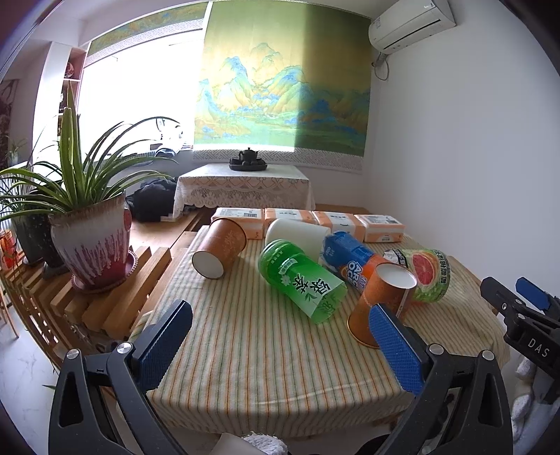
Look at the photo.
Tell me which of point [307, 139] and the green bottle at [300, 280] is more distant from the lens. point [307, 139]
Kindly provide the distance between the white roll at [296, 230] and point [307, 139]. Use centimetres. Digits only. 156.0
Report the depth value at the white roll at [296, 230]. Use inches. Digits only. 13.9
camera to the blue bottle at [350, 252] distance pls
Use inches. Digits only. 12.5
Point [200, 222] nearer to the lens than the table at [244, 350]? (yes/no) no
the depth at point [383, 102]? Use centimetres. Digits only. 144.8
